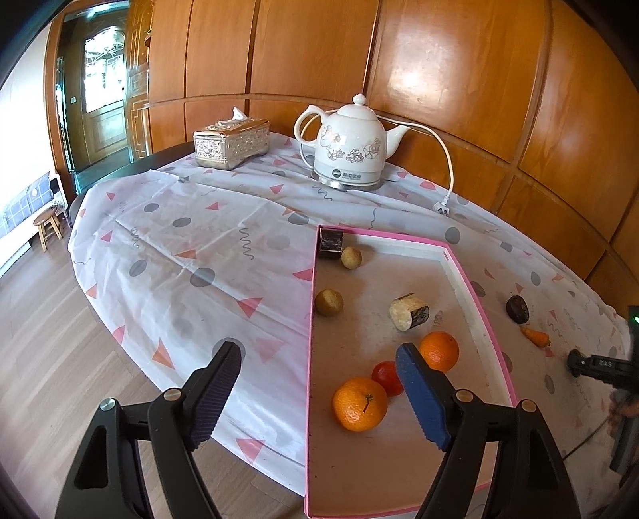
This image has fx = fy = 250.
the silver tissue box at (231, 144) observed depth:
456 millimetres
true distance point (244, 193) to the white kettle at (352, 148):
213 millimetres
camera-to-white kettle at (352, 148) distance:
402 millimetres
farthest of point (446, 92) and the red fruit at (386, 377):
point (446, 92)
